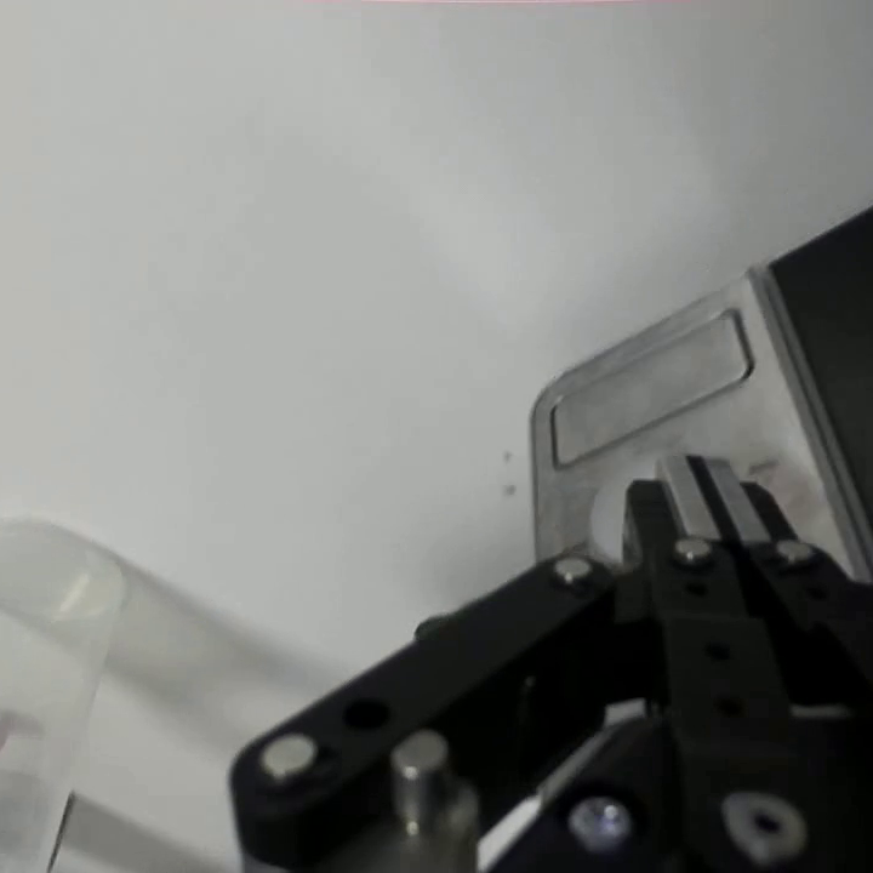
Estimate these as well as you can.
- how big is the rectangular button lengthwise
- Around 6.1 cm long.
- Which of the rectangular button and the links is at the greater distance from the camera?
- The rectangular button is further away.
